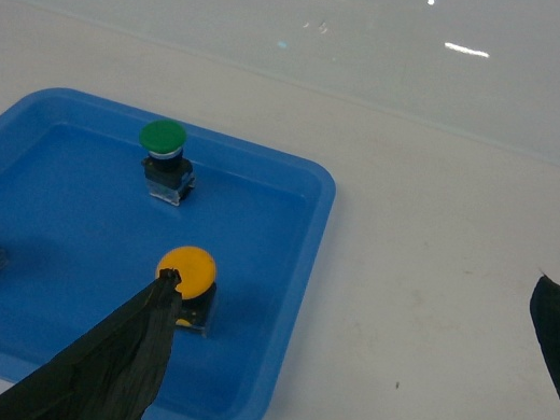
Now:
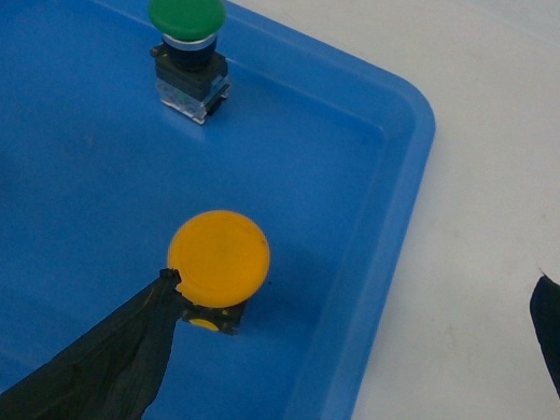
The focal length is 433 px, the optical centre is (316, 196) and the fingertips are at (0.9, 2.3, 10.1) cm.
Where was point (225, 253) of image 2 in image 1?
[189, 268]
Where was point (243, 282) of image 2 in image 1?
[199, 283]
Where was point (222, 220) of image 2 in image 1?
[186, 251]
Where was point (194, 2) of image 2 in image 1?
[167, 129]
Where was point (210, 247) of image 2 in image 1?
[180, 266]
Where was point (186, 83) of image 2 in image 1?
[165, 179]
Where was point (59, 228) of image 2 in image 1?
[85, 281]
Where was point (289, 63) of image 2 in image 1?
[235, 160]
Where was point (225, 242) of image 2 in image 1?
[188, 262]
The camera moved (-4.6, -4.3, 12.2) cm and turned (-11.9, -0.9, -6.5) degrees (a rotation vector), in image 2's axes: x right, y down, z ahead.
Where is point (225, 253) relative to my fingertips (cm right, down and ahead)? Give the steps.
Match in image 1: (189, 268)
Lens distortion: small
With the camera's turn undone = (189, 268) rotated by (11.9, 0.9, 6.5) degrees = (195, 163)
Shift in y = 163 - 253 = -90 px
Pixels from centre = 163 - 196 = -33 px
Depth = (focal length * move down - pixels from centre * move ahead) / shift = (433 * (-4.3) - (-33) * 12.2) / (-90) = (-1861.9 - (-402.6)) / (-90) = -1459.3 / (-90) = 16.2 cm
Right of the camera = (x - centre x) * depth / focal length = (225 - 316) * 16.2 / 433 = -3.4 cm
Down from the camera = (y - centre y) * depth / focal length = (253 - 196) * 16.2 / 433 = 2.1 cm
Offset = (right, down, depth) - fingertips = (-3.4, 2.1, 16.2) - (0.9, 2.3, 10.1) = (-4.3, -0.2, 6.1) cm
Would closing now pinch that exact spot? no
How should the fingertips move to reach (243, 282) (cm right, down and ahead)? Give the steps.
Match in image 1: (199, 283)
Lens distortion: small
With the camera's turn undone = (199, 283) rotated by (11.9, 0.9, 6.5) degrees = (204, 179)
Shift in y = 179 - 282 = -103 px
Pixels from centre = 179 - 196 = -17 px
Depth = (focal length * move down - pixels from centre * move ahead) / shift = (433 * (-4.3) - (-17) * 12.2) / (-103) = (-1861.9 - (-207.4)) / (-103) = -1654.5 / (-103) = 16.1 cm
Right of the camera = (x - centre x) * depth / focal length = (243 - 316) * 16.1 / 433 = -2.7 cm
Down from the camera = (y - centre y) * depth / focal length = (282 - 196) * 16.1 / 433 = 3.2 cm
Offset = (right, down, depth) - fingertips = (-2.7, 3.2, 16.1) - (0.9, 2.3, 10.1) = (-3.6, 0.9, 6.0) cm
Would closing now pinch that exact spot? no
